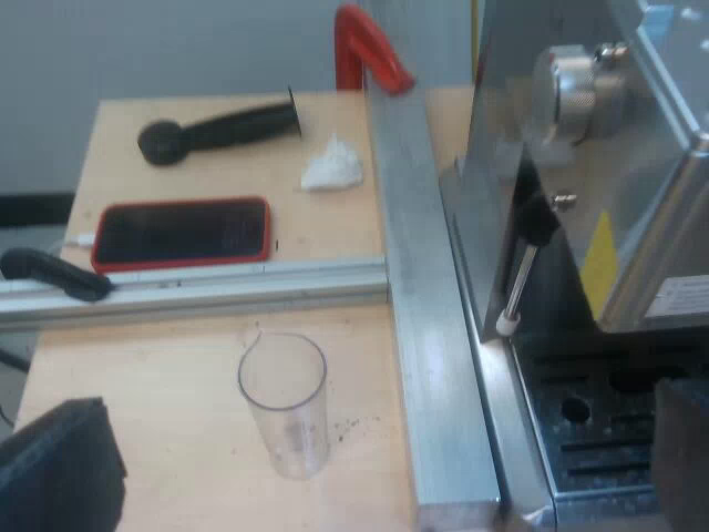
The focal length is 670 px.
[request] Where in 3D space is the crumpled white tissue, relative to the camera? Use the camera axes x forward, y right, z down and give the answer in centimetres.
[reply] [61.9, -2.7, -10.7]
